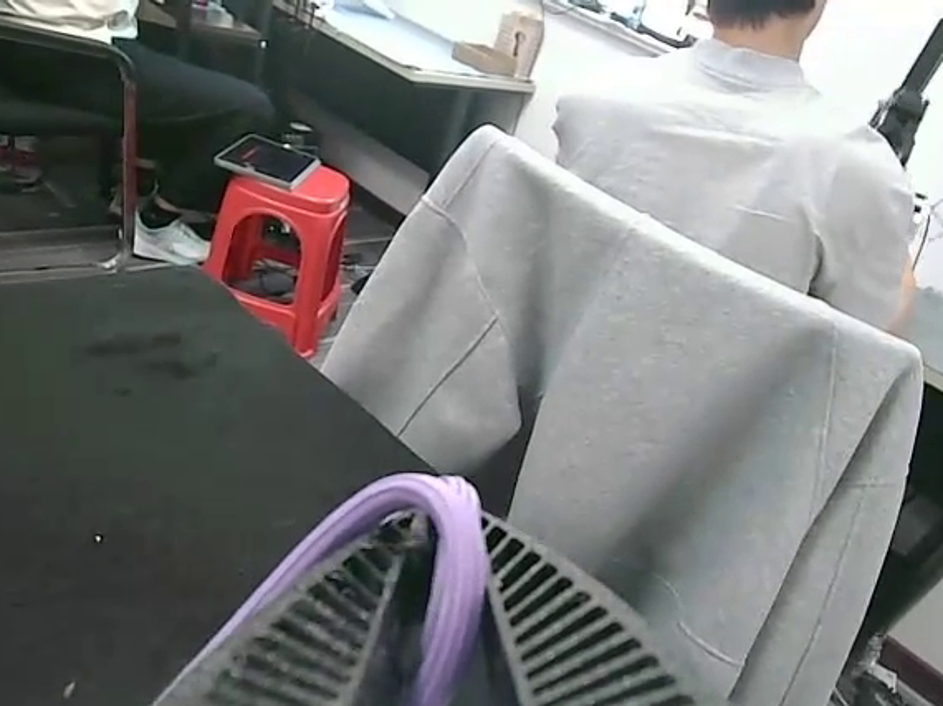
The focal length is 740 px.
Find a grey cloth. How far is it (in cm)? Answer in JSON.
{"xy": [705, 429], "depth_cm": 68.9}
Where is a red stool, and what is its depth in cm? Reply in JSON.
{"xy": [311, 207], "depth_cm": 167.2}
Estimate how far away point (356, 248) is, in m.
2.33
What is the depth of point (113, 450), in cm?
54.7
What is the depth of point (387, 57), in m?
1.91
